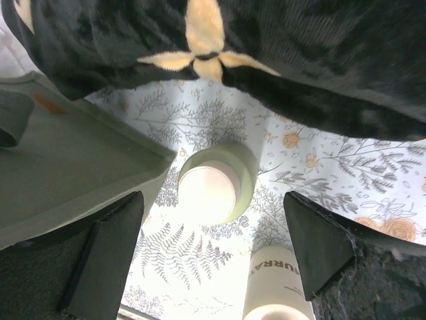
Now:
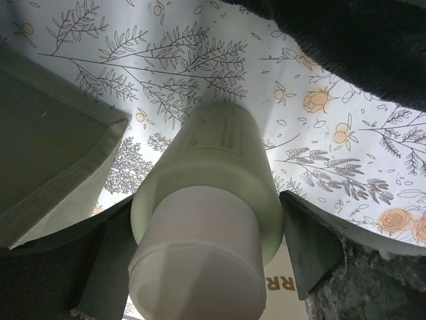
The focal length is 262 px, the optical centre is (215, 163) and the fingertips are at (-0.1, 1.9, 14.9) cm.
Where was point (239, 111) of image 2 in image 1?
[241, 146]
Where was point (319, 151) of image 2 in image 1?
[298, 173]
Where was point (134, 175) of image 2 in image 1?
[175, 193]
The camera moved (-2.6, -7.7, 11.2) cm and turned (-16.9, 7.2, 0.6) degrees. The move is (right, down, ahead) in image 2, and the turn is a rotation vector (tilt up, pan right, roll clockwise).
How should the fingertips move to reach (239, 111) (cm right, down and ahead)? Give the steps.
In image 1: (241, 146)
Lens distortion: small
Corrected for the turn = (241, 146) rotated by (16.9, -7.2, -0.6) degrees = (208, 65)
Disparity in y = 65 - 111 = -46 px
Pixels from centre = 65 - 163 = -98 px
Depth = (focal length * move down - pixels from centre * move ahead) / disparity = (262 * (-7.7) - (-98) * 11.2) / (-46) = (-2017.4 - (-1097.6)) / (-46) = -919.8 / (-46) = 20.0 cm
Right of the camera = (x - centre x) * depth / focal length = (239 - 215) * 20.0 / 262 = 1.8 cm
Down from the camera = (y - centre y) * depth / focal length = (111 - 163) * 20.0 / 262 = -4.0 cm
From the fingertips = (right, down, depth) - fingertips = (1.8, -4.0, 20.0) - (-0.1, 1.9, 14.9) = (1.9, -5.9, 5.1) cm
If I closed now, would that point be between the fingertips? no
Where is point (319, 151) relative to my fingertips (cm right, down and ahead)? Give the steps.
In image 1: (298, 173)
Lens distortion: small
Corrected for the turn = (298, 173) rotated by (16.9, -7.2, -0.6) degrees = (265, 94)
Disparity in y = 94 - 151 = -57 px
Pixels from centre = 94 - 163 = -69 px
Depth = (focal length * move down - pixels from centre * move ahead) / disparity = (262 * (-7.7) - (-69) * 11.2) / (-57) = (-2017.4 - (-772.8)) / (-57) = -1244.6 / (-57) = 21.8 cm
Right of the camera = (x - centre x) * depth / focal length = (319 - 215) * 21.8 / 262 = 8.7 cm
Down from the camera = (y - centre y) * depth / focal length = (151 - 163) * 21.8 / 262 = -1.0 cm
From the fingertips = (right, down, depth) - fingertips = (8.7, -1.0, 21.8) - (-0.1, 1.9, 14.9) = (8.8, -2.9, 6.9) cm
If I closed now, would that point be between the fingertips? no
